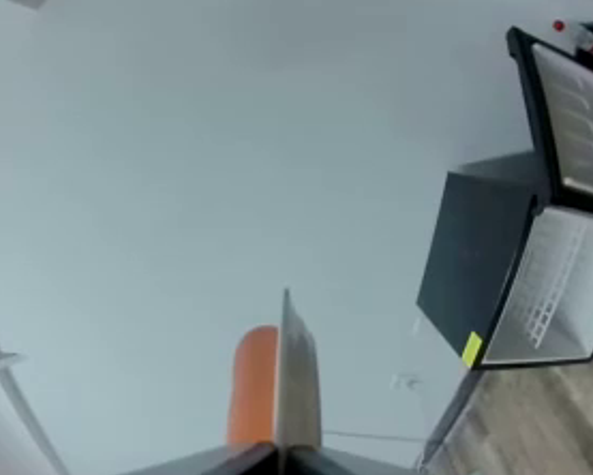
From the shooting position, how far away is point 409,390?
46.79 inches

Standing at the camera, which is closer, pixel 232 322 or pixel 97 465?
pixel 232 322

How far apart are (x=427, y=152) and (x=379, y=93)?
206 mm

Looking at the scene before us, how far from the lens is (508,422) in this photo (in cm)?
98.8

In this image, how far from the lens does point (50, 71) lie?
70.7 cm

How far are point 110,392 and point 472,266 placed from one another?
4.490ft

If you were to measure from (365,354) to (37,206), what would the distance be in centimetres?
119.4

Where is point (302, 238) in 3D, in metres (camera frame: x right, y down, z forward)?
(0.019, 0.002, 0.924)

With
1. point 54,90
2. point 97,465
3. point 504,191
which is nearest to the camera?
point 504,191

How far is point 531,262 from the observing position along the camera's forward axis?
764 mm

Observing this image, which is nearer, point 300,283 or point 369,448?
point 300,283

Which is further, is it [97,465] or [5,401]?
[97,465]

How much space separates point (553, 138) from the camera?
1.715ft

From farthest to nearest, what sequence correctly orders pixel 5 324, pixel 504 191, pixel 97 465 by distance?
pixel 97 465 > pixel 5 324 > pixel 504 191

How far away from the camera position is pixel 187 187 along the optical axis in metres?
0.85

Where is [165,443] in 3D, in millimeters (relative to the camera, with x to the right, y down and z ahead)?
(-610, 946, 1245)

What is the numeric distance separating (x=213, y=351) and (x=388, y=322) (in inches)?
24.39

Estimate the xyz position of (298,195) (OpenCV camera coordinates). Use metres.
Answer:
(0.006, -0.114, 0.879)

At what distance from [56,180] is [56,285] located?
36.4 cm

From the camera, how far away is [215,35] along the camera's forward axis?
72.2 centimetres

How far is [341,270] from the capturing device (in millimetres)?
969

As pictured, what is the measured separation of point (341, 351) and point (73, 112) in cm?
111.7

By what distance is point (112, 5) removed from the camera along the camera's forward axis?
26.32 inches
